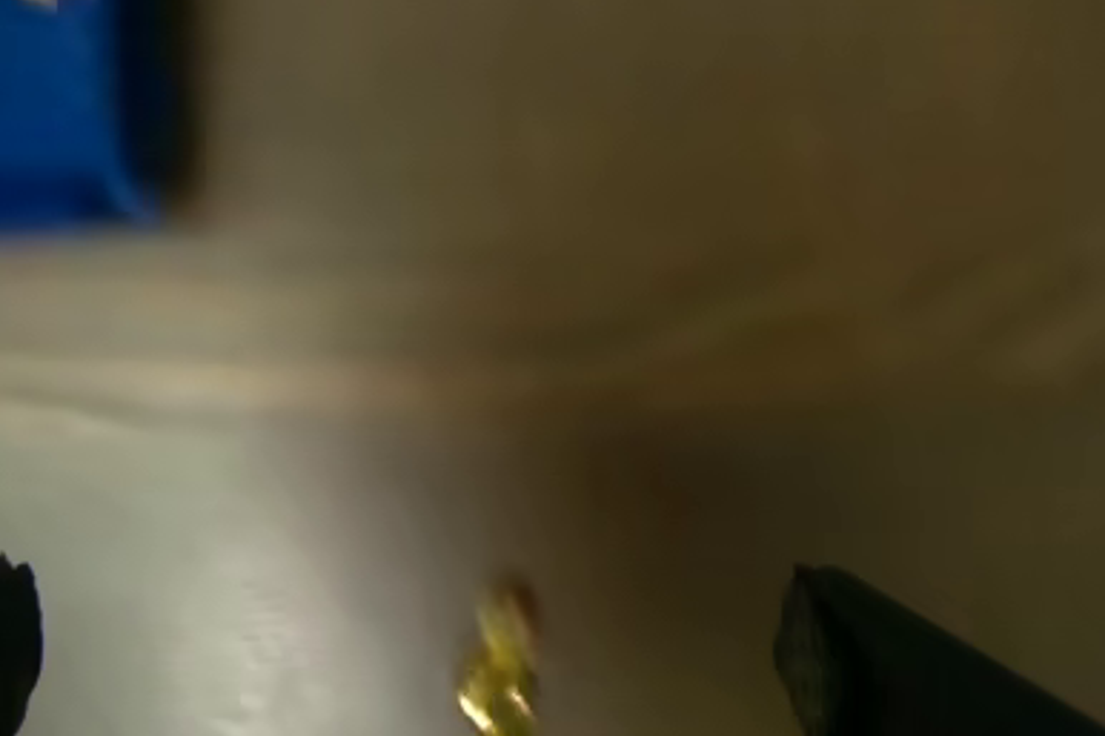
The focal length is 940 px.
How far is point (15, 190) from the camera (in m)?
0.279
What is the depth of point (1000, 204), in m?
0.301
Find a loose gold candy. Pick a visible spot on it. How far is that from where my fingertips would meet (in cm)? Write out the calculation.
Where the fingertips would meet: pixel (421, 566), depth ≈ 9.9 cm
Loose gold candy: pixel (502, 691), depth ≈ 27.6 cm
Forward = object depth - fingertip depth = 27.6 - 9.9 = 17.7 cm
Right of the fingertips ≈ 2.4 cm
Down from the fingertips ≈ 9.1 cm
Distance = √(forward² + right² + down²) = √(17.7² + 2.4² + 9.1²) = 20.0 cm
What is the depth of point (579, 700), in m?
0.277
